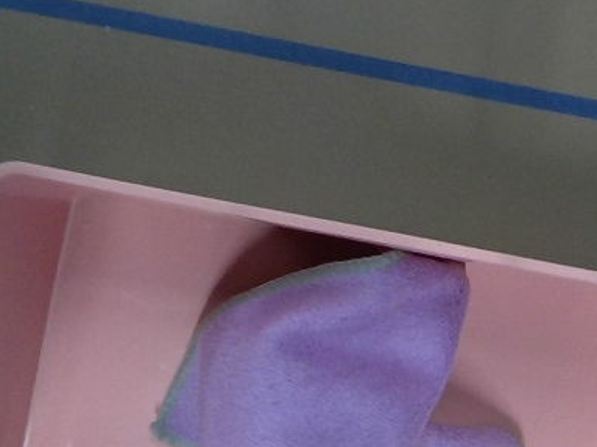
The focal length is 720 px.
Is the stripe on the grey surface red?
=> No
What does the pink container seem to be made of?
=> Plastic
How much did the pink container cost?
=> Can't tell from the photo
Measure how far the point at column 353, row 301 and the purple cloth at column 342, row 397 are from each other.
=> 37 millimeters
